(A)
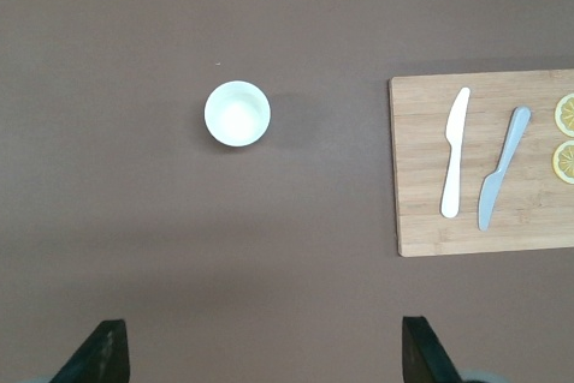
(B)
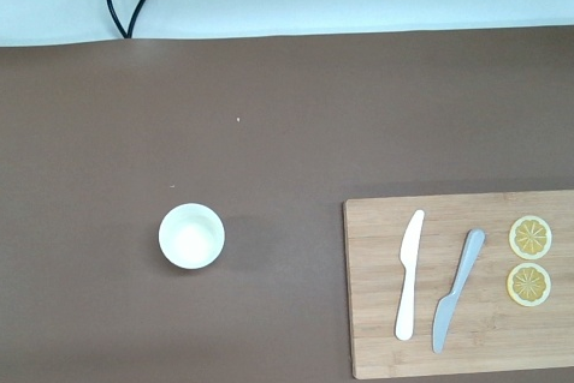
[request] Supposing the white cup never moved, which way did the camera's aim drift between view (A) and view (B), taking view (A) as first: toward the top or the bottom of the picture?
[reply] The top.
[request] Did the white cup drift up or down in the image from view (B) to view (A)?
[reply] Up.
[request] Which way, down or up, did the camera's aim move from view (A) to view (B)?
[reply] Up.
